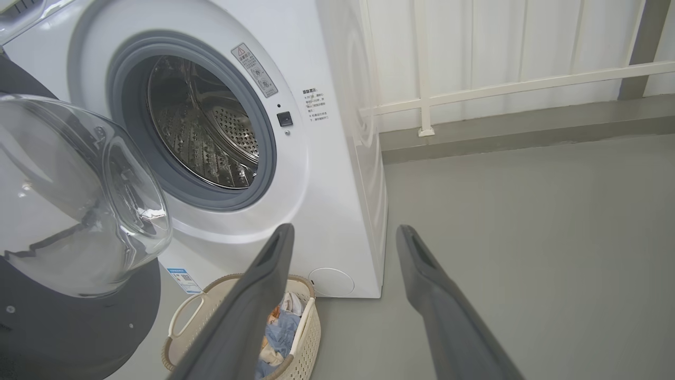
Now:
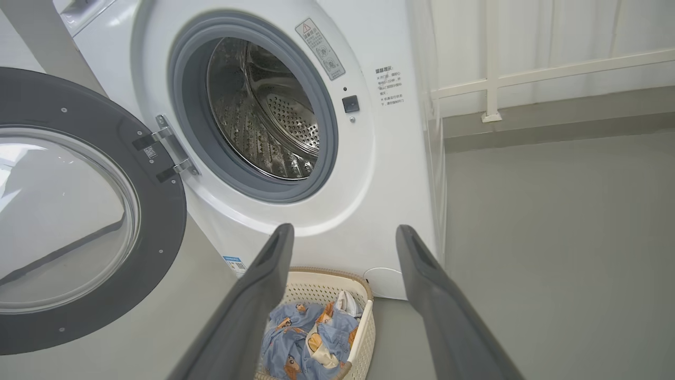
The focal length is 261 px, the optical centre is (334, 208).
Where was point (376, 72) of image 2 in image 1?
[303, 92]
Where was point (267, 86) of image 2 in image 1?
[213, 98]
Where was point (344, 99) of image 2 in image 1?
[278, 114]
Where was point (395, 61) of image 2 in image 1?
[318, 84]
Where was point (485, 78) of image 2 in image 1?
[419, 98]
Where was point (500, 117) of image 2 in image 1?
[433, 132]
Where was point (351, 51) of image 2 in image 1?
[281, 74]
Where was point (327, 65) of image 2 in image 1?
[262, 84]
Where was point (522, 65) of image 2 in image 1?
[450, 87]
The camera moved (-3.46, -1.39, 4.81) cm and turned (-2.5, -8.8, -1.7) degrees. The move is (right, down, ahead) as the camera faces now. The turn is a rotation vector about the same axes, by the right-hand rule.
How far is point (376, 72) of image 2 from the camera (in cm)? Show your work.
Match in image 1: (303, 92)
Lens distortion: small
With the camera's turn undone = (303, 92) rotated by (2.5, 8.8, 1.7) degrees = (347, 78)
Disparity in x = 347 - 376 = -29 px
Pixels from centre = 347 - 334 = 13 px
Depth = (focal length · move right - pixels from centre · move ahead) / disparity = (261 · (-3.46) - 13 · 4.81) / (-29) = (-903.06 - 62.53) / (-29) = -965.59 / (-29) = 33.3 cm
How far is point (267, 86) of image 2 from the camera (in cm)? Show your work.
Match in image 1: (213, 98)
Lens distortion: small
With the camera's turn undone = (213, 98) rotated by (2.5, 8.8, 1.7) degrees = (260, 88)
Disparity in x = 260 - 267 = -7 px, too small to triangulate
Depth by eye ≈ 79.2 cm
